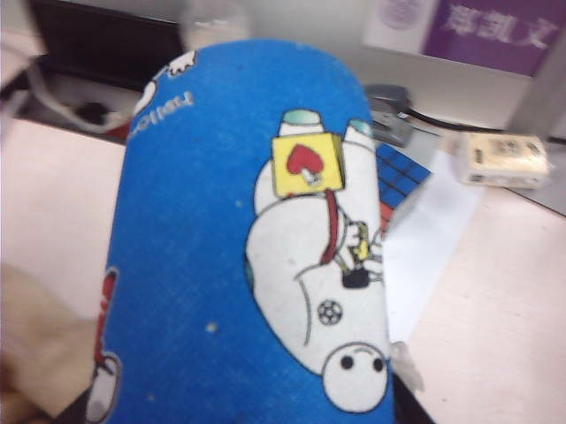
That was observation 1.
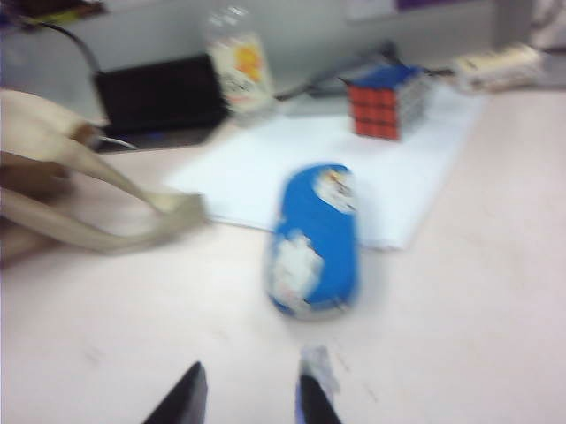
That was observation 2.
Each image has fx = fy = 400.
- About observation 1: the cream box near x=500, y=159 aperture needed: 59 mm.
